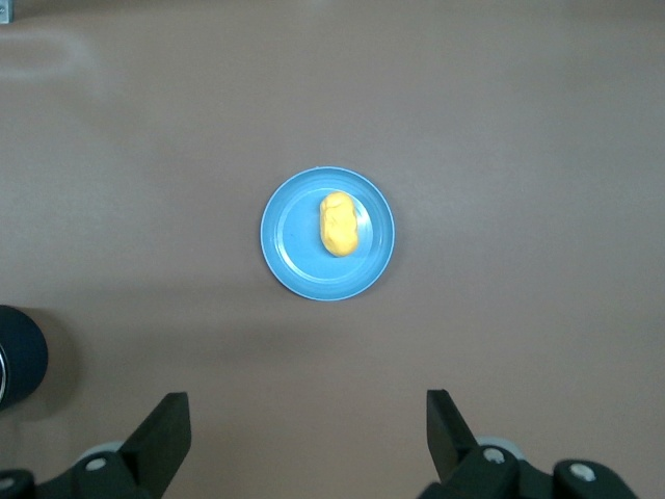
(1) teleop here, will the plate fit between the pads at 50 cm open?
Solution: yes
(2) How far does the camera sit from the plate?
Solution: 60.8 cm
